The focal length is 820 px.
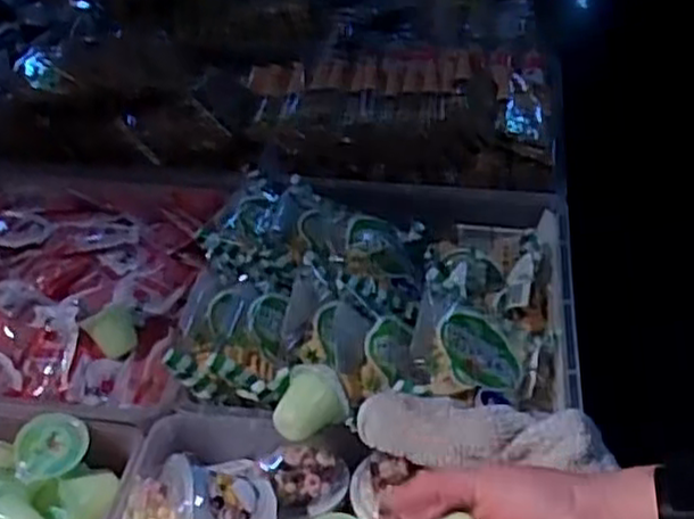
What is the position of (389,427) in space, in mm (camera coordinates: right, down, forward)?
(27, 106, 520)

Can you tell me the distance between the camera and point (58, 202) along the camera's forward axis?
0.791 meters

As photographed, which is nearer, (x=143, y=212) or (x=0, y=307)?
(x=0, y=307)

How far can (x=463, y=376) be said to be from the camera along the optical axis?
0.596 metres

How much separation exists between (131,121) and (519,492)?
0.591 meters

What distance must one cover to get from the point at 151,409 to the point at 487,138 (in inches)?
16.22

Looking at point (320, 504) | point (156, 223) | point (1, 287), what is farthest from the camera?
point (156, 223)

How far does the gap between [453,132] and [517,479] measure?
44.3 centimetres

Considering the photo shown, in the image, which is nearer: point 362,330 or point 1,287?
point 362,330

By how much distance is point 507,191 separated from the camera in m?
0.792

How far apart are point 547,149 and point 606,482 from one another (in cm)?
46.5

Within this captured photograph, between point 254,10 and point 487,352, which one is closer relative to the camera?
point 487,352

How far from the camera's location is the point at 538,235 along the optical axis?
2.533 feet

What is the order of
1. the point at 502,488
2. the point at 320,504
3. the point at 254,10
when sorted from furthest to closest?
the point at 254,10 > the point at 320,504 > the point at 502,488

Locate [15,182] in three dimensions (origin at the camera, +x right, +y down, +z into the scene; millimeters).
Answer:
(-337, -78, 828)

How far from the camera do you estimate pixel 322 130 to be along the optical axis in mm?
802

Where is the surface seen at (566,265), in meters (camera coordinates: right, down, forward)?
(0.192, 0.005, 0.722)

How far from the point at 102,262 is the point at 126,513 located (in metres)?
0.296

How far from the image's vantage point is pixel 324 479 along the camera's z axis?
536 mm

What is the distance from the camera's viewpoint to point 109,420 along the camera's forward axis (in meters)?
0.591

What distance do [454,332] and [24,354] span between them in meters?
0.337

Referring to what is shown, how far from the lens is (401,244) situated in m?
0.761

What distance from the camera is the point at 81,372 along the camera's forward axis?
2.074ft
